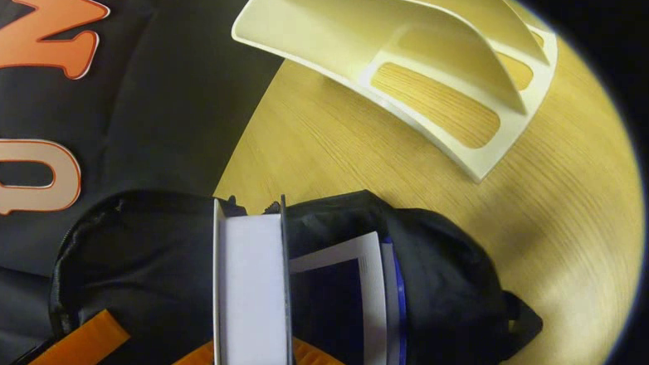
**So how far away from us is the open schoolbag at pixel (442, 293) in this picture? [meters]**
0.176 meters

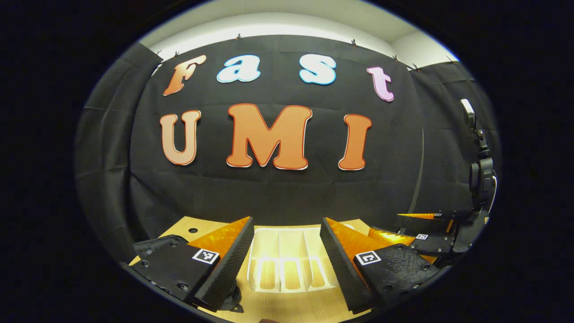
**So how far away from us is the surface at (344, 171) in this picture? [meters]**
0.630 meters

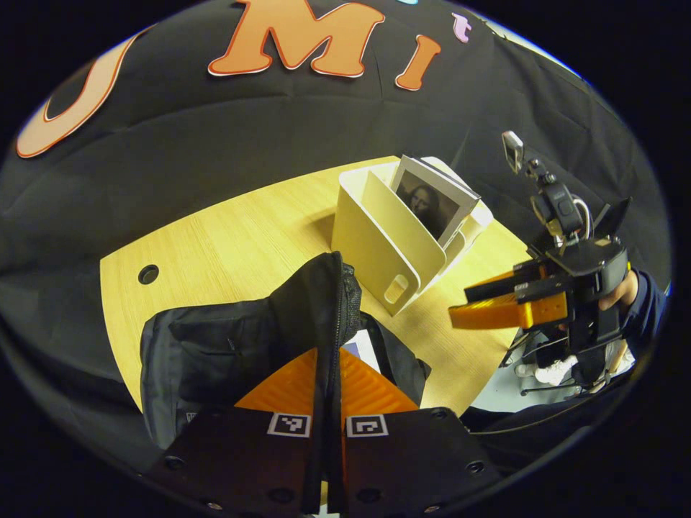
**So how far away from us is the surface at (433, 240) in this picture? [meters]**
0.372 meters

